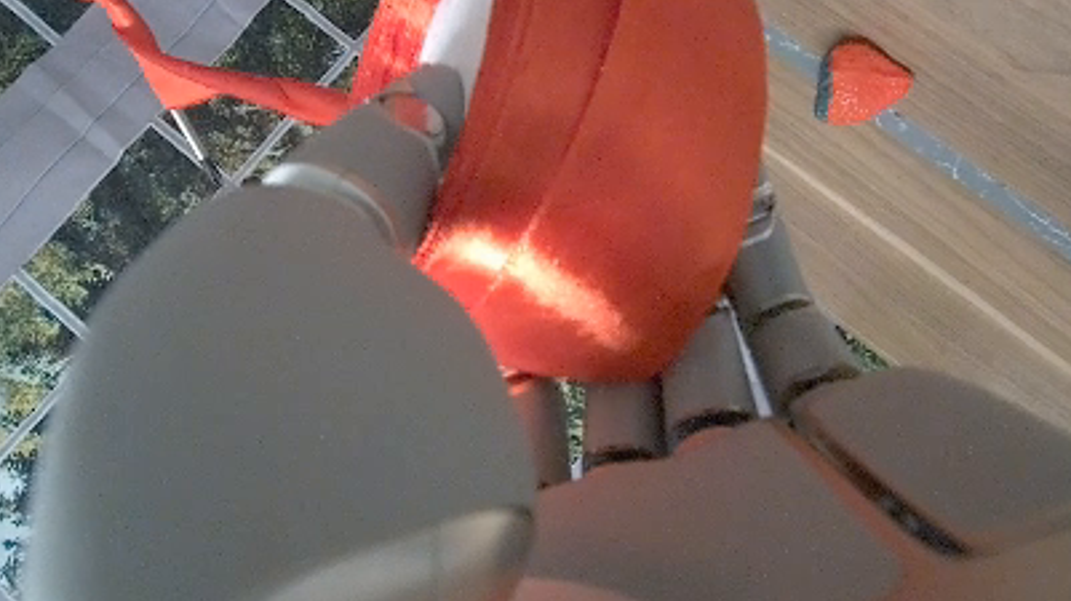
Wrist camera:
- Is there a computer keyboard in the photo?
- No, there is no computer keyboard in the photo.
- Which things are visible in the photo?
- The photo shows grey robotic fingers, a large orange-red fabric item, a small red object, a wooden surface and a patterned surface crossed by pale lines.
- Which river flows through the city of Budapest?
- The Danube flows through the city of Budapest.
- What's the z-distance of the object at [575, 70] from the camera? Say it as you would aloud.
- Ninety-five millimetres.
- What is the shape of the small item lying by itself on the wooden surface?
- Roughly triangular with rounded corners
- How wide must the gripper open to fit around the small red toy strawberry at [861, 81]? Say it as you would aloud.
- Forty-four millimetres.
